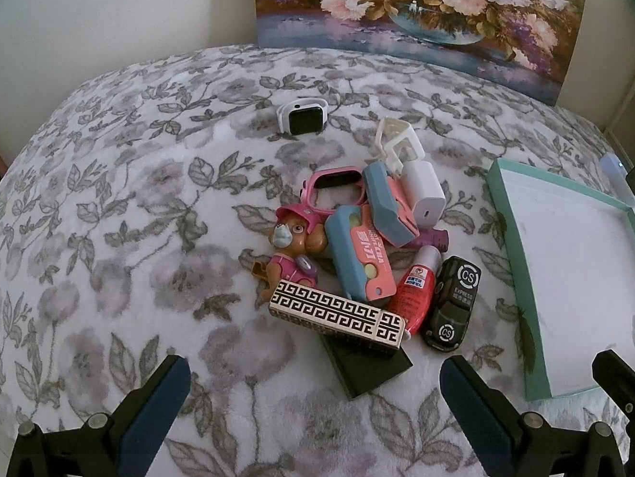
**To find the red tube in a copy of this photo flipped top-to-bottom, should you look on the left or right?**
right

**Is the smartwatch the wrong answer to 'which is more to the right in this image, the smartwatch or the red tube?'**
yes

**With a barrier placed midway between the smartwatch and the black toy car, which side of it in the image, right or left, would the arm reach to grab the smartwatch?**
left

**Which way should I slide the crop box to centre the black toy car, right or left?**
right

